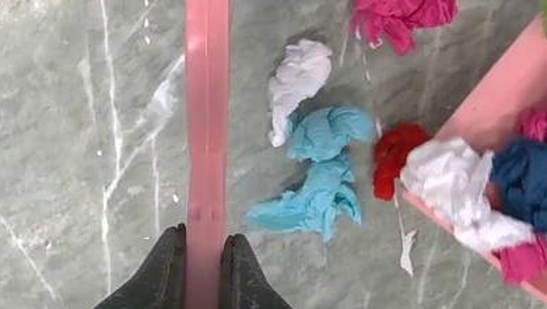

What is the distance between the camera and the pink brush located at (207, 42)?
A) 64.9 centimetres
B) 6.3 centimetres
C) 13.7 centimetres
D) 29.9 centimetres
C)
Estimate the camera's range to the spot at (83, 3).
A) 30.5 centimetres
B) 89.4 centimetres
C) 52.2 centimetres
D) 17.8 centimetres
A)
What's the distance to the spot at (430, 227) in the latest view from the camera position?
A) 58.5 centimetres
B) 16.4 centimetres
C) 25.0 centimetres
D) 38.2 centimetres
D)
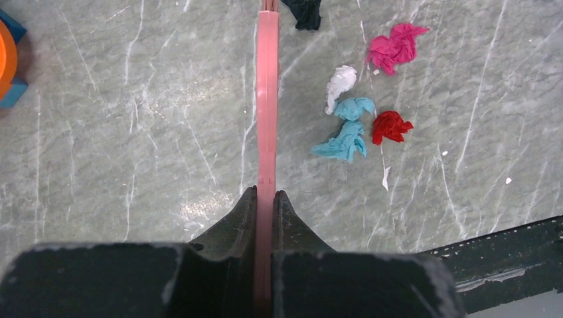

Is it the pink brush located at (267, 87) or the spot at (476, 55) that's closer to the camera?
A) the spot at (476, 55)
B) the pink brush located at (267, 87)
B)
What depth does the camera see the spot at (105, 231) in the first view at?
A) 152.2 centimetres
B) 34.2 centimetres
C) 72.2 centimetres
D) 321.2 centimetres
B)
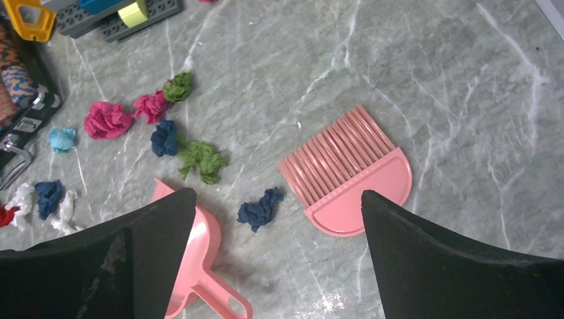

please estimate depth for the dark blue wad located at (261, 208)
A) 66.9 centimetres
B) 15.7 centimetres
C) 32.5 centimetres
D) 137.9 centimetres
C)
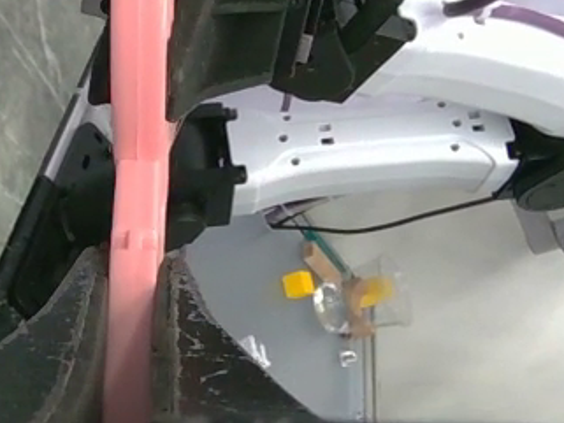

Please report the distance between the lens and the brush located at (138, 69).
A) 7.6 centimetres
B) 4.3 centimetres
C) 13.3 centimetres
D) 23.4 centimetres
C)
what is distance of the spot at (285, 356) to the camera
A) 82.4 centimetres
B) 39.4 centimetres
A)
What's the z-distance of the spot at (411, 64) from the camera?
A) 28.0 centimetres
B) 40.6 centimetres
B)
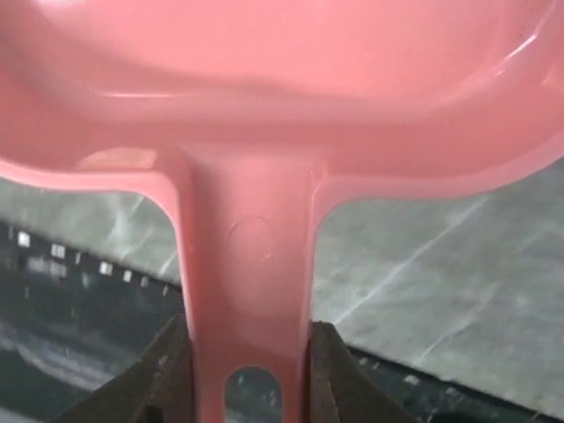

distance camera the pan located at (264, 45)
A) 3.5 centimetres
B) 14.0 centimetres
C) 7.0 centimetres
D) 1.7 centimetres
B)
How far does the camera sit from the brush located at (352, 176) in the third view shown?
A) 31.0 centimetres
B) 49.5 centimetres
A)
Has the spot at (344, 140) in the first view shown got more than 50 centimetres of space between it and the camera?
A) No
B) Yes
A)
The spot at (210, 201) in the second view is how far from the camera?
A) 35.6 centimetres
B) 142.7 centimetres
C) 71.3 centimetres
A)
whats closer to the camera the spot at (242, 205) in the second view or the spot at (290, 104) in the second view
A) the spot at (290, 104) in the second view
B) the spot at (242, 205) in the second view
B)
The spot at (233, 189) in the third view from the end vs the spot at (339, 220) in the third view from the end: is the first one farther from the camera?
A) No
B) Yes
B)
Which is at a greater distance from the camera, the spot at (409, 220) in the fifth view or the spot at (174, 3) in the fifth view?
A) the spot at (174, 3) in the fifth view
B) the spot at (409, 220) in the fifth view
B)
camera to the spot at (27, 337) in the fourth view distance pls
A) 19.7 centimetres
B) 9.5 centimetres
B)
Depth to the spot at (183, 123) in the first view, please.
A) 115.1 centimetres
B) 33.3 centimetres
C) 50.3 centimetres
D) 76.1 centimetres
B)
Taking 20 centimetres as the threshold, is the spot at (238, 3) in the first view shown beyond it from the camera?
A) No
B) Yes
B)
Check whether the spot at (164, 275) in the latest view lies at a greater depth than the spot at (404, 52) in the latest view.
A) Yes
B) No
A)
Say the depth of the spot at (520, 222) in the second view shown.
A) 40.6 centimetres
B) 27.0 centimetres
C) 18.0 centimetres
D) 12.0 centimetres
A)
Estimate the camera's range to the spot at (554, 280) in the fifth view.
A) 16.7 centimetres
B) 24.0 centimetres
B)
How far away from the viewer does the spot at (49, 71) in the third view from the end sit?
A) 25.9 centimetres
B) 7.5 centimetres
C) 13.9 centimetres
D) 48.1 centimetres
D)
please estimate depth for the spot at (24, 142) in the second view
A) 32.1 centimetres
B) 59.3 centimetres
A)
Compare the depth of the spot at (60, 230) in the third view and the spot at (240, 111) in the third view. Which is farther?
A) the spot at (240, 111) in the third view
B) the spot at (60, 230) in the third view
B)
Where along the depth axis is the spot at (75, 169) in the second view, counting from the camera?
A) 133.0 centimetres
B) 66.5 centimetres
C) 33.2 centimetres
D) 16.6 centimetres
C)
